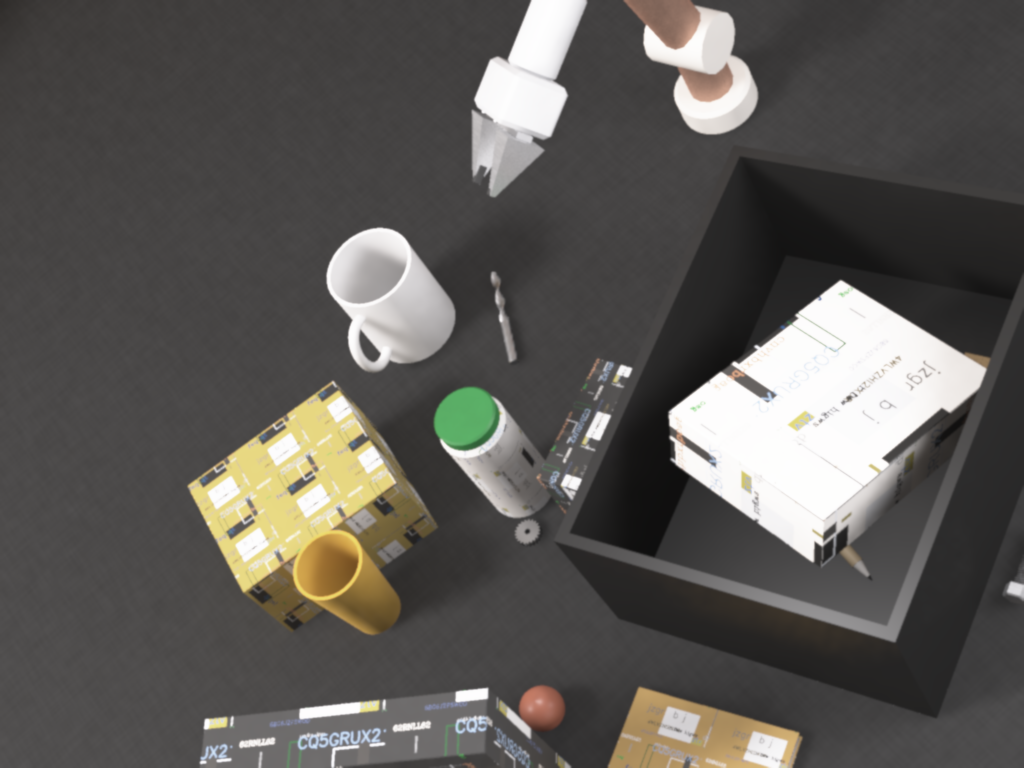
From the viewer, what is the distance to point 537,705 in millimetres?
1696

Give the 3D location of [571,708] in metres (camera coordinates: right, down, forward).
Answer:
(0.052, 0.286, 1.726)

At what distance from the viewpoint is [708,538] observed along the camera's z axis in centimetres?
175.4

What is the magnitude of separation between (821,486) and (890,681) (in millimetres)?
168

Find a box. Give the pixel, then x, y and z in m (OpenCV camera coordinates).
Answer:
[827,421], at (0.256, 0.030, 1.591)

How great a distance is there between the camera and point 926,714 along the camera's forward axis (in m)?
1.60

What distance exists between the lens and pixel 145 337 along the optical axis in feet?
6.97

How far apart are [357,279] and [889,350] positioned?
57.8cm

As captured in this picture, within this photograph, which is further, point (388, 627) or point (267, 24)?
point (267, 24)

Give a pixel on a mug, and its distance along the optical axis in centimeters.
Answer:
(397, 315), 190.6 centimeters

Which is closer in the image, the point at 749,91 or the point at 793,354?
the point at 793,354

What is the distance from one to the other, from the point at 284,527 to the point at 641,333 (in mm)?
389

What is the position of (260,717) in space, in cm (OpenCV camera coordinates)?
(-20.6, 27.3, 160.5)

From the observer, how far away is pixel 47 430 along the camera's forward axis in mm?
2111

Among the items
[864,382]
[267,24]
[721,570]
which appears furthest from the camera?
[267,24]

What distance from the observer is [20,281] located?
2236 mm

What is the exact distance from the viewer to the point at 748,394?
1.62m

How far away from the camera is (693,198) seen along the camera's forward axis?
6.385 ft

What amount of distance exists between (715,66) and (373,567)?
58.3 centimetres
